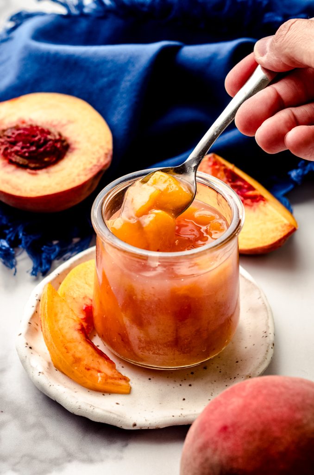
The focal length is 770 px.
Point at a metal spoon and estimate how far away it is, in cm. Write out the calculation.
Position in the image: (215, 132)
Endpoints: (176, 214), (266, 70)
Span in the image = sqrt((266 - 176)^2 + (214 - 70)^2) = 170 px
Real span: about 9.1 cm
Depth = focal length * real span / span in the image = 770 * 9.1 / 170 = 41.2 cm
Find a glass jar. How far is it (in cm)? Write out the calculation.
Position in the image: (167, 285)
Endpoints: (154, 367), (198, 173)
Span in the image = sqrt((198 - 154)^2 + (367 - 173)^2) = 199 px
Real span: about 9.6 cm
Depth = focal length * real span / span in the image = 770 * 9.6 / 199 = 37.1 cm
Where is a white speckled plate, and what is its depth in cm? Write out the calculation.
Position in the image: (145, 382)
Endpoints: (28, 373), (271, 358)
Span in the image = sqrt((271 - 28)^2 + (373 - 358)^2) = 243 px
Real span: about 12.1 cm
Depth = focal length * real span / span in the image = 770 * 12.1 / 243 = 38.3 cm
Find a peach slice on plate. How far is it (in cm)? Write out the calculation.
Position in the image: (77, 347)
Endpoints: (40, 299), (122, 394)
Span in the image = sqrt((122 - 40)^2 + (394 - 299)^2) = 125 px
Real span: about 6.2 cm
Depth = focal length * real span / span in the image = 770 * 6.2 / 125 = 38.2 cm
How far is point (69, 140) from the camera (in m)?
0.553
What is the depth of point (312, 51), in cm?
38.5
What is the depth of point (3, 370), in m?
0.412
